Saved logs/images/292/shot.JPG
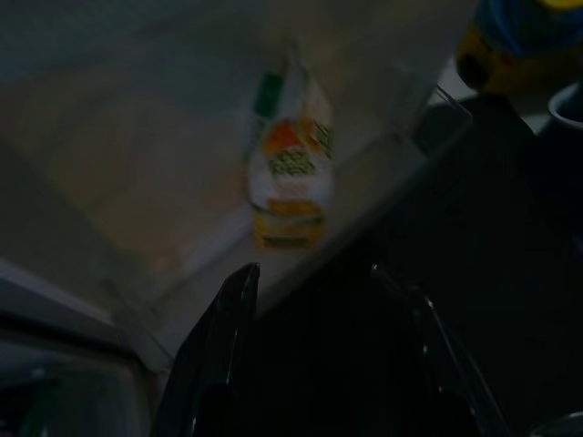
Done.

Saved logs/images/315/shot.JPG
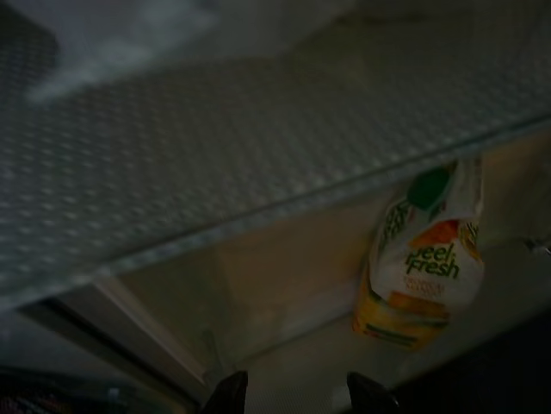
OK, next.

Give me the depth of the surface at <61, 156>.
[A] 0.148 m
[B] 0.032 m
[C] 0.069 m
[A] 0.148 m
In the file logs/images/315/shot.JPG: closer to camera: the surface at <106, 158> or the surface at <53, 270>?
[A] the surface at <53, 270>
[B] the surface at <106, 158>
[A] the surface at <53, 270>
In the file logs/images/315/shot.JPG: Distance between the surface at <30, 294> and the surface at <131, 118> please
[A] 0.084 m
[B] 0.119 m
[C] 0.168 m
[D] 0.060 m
[A] 0.084 m
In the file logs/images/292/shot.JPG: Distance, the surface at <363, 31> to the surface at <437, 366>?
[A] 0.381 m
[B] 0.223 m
[B] 0.223 m
